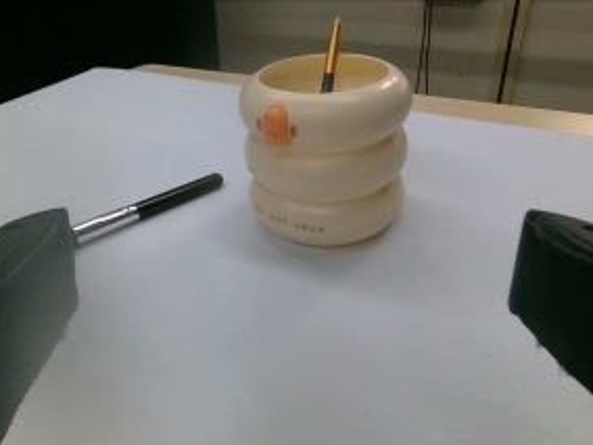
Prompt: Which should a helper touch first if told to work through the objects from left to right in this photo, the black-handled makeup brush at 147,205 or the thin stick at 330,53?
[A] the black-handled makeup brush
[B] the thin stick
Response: [A] the black-handled makeup brush

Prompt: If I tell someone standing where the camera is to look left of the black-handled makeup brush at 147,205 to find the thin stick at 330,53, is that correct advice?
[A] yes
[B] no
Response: [B] no

